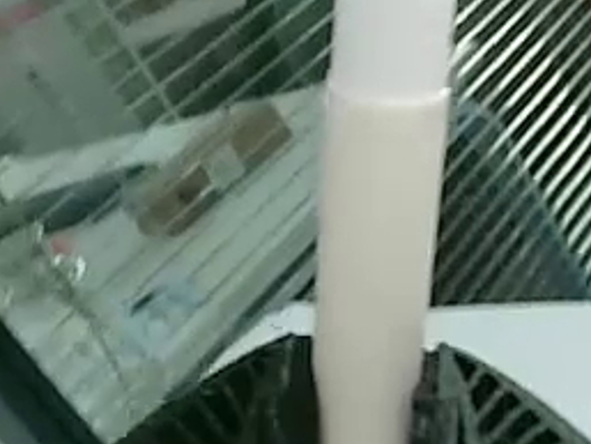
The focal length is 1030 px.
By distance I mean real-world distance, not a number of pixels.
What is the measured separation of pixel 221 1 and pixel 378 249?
0.757 metres

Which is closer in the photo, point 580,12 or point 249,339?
point 249,339

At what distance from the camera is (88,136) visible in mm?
772

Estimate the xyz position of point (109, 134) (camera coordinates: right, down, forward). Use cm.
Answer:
(-13.6, -6.4, 78.1)

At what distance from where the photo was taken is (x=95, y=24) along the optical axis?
0.780 metres

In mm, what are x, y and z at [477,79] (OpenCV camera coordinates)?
(181, -142, 1018)

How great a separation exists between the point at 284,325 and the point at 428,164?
26.41 inches

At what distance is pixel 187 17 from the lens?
32.65 inches

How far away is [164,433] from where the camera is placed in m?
0.113

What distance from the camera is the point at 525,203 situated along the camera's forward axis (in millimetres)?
1047

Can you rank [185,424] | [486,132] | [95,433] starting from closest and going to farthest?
1. [185,424]
2. [95,433]
3. [486,132]

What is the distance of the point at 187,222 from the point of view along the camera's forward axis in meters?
0.819

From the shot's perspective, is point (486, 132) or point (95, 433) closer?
point (95, 433)

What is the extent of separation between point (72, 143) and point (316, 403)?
2.155 ft

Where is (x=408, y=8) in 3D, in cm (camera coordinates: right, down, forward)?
(1.2, -2.3, 10.9)

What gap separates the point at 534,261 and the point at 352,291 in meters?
0.960

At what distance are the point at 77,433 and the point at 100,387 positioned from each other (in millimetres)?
45

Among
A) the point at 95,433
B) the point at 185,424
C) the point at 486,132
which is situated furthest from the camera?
the point at 486,132

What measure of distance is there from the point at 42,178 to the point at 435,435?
656 millimetres

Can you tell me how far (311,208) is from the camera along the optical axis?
2.932 feet

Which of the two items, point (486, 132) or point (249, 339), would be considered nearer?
point (249, 339)

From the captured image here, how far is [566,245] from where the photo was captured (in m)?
1.079

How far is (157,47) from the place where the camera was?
31.94 inches
